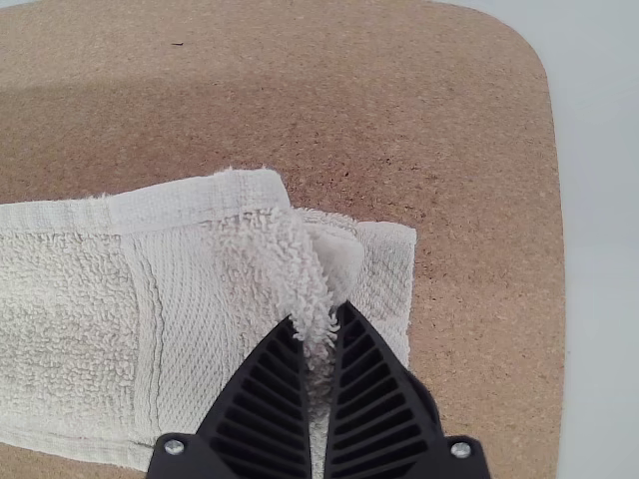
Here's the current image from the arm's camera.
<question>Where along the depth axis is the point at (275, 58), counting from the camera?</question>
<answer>23.1 cm</answer>
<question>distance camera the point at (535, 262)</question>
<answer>20.6 cm</answer>
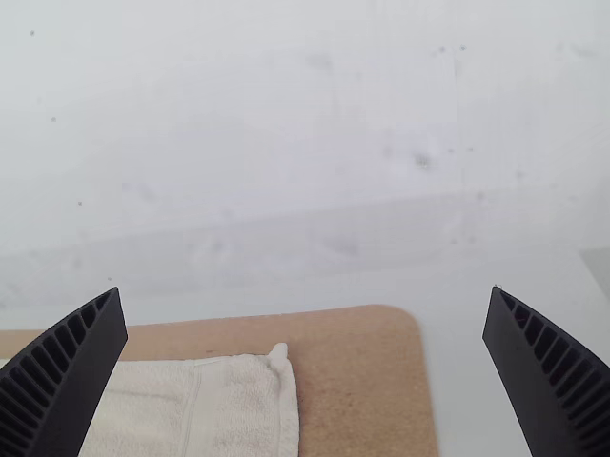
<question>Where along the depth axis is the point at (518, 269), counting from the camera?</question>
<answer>47.1 cm</answer>
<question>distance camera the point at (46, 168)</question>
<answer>76.6 cm</answer>
